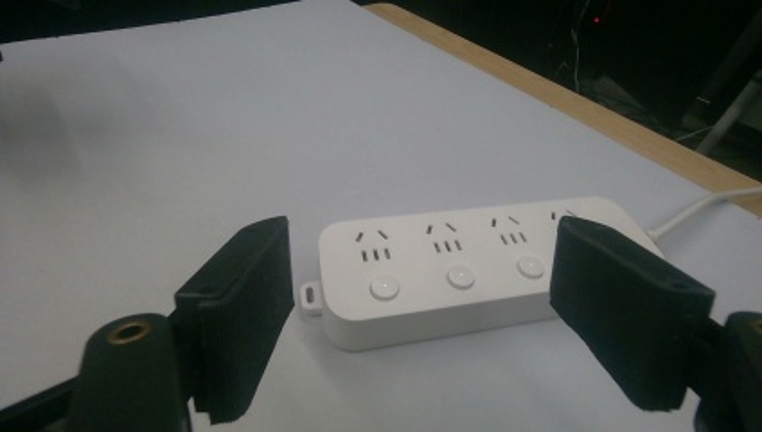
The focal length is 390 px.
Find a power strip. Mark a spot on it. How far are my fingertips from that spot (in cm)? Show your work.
Where the fingertips would meet: at (411, 238), depth ~ 11.2 cm
Power strip: at (432, 274), depth ~ 21.0 cm
Forward = object depth - fingertip depth = 21.0 - 11.2 = 9.8 cm
Right of the fingertips ~ 1.9 cm
Down from the fingertips ~ 2.5 cm
Distance = sqrt(forward**2 + right**2 + down**2) = sqrt(9.8**2 + 1.9**2 + 2.5**2) = 10.3 cm
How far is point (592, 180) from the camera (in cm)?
33.0
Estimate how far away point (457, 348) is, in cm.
21.5
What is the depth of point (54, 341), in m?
0.198
